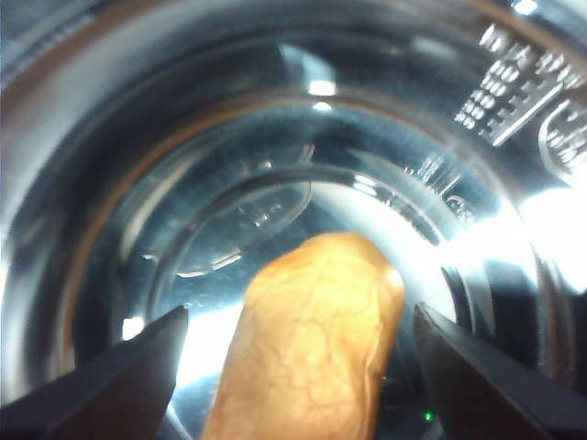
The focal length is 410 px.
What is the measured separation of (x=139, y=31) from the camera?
0.12 meters

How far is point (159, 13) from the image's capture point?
12.0 centimetres

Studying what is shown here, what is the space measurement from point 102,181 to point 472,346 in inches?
5.56

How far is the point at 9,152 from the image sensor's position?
4.95 inches

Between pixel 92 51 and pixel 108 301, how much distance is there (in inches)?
4.00

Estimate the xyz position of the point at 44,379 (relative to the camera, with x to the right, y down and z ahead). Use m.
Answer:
(-0.096, 0.060, 0.156)

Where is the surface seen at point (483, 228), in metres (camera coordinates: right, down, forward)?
(0.070, 0.004, 0.160)

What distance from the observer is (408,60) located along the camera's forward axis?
0.432 feet

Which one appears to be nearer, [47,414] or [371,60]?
[47,414]

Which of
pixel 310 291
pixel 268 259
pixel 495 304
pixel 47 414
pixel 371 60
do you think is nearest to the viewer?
pixel 47 414

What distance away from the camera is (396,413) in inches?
6.55

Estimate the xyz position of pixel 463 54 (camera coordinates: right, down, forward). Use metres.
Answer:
(0.047, -0.047, 0.120)

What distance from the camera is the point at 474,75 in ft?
0.41

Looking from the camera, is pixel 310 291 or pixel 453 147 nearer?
pixel 310 291

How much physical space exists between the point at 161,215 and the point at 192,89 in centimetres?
5.8

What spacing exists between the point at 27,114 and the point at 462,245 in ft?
0.52

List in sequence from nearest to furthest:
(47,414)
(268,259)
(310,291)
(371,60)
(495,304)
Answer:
(47,414) < (310,291) < (371,60) < (495,304) < (268,259)

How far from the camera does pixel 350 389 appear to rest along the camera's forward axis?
4.08 inches

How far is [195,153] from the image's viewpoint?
0.17m

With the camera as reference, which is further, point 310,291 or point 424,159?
point 424,159

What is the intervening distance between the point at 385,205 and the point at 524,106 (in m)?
0.07

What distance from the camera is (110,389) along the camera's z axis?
0.08 metres

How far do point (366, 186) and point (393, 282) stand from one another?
0.07 metres
